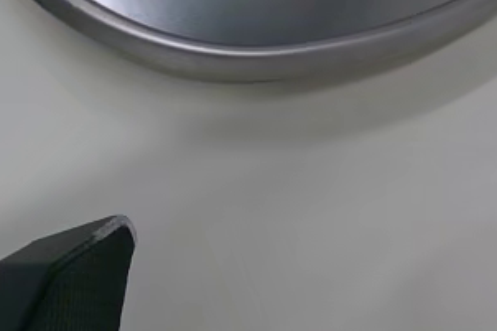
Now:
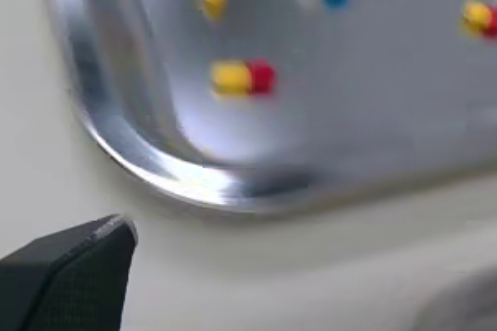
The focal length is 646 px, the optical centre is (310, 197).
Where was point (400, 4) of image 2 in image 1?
out of view
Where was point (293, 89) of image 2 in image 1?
out of view
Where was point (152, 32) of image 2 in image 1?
out of view
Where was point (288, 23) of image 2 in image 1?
out of view
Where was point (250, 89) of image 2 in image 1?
out of view
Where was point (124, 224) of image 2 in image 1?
on the gripper
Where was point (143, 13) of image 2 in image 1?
out of view
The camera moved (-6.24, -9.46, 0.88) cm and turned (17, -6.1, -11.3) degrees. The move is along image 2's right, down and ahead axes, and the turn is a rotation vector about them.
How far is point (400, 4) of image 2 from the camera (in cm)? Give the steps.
Match in image 1: out of view, so can't triangulate
Estimated depth ≈ 24.6 cm
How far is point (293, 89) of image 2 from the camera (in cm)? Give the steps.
Match in image 1: out of view, so can't triangulate
Estimated depth ≈ 21.5 cm
